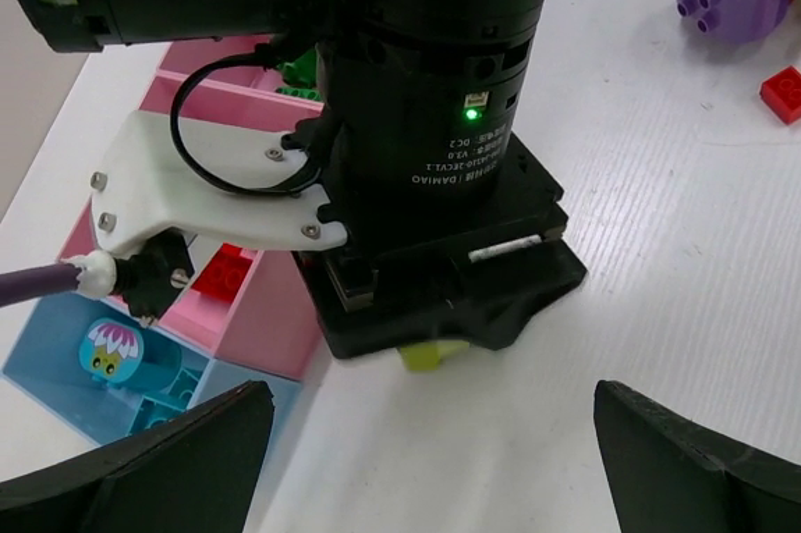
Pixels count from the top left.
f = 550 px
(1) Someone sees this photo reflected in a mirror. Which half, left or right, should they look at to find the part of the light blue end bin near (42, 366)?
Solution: Right.
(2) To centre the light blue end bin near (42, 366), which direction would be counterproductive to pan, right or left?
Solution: Right.
